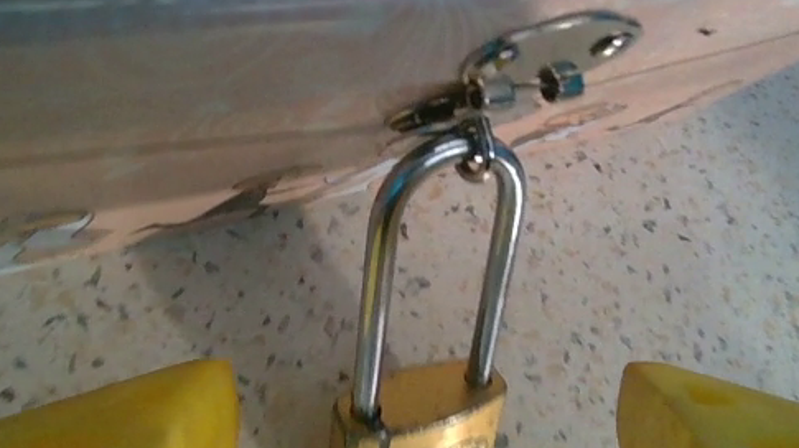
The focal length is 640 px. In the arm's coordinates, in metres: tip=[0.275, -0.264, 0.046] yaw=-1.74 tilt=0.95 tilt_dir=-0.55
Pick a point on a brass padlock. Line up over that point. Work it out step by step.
Brass padlock: at (411, 438)
Where the gripper would land: (393, 399)
Offset right in the image ≈ 0.003 m
Offset up in the image ≈ -0.006 m
Image right, in the arm's axes = (cos(yaw), sin(yaw)) = (cos(-1.74), sin(-1.74)) = (-0.168, -0.986)
Image up, in the arm's axes = (-sin(yaw), cos(yaw)) = (0.986, -0.168)
Move = offset right × image right + offset up × image up = 0.003 × (-0.168, -0.986) + (-0.006) × (0.986, -0.168) = (-0.006, -0.002) m
Goal = tip + move = (0.275, -0.264) + (-0.006, -0.002) = (0.269, -0.266) m
Length of the move = √((-0.006)² + (-0.002)²) = 0.006 m
Already lined up (within 0.02 m)? 0.006 < 0.02, so yes
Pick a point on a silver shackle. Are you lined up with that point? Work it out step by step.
Silver shackle: at (470, 145)
Where the gripper would land: (393, 399)
Offset right in the image ≈ -0.005 m (measured in the arm's xy plane; from this camera angle, the point appears right of the landing spot)
Offset up in the image ≈ 0.030 m
Image right, in the arm's axes = (cos(yaw), sin(yaw)) = (cos(-1.74), sin(-1.74)) = (-0.168, -0.986)
Image up, in the arm's axes = (-sin(yaw), cos(yaw)) = (0.986, -0.168)
Move = offset right × image right + offset up × image up = -0.005 × (-0.168, -0.986) + 0.030 × (0.986, -0.168) = (0.030, 0.000) m
Goal = tip + move = (0.275, -0.264) + (0.030, 0.000) = (0.305, -0.264) m
Length of the move = √(0.030² + 0.000²) = 0.030 m
Lined up (within 0.02 m)? 0.030 ≥ 0.02, so no
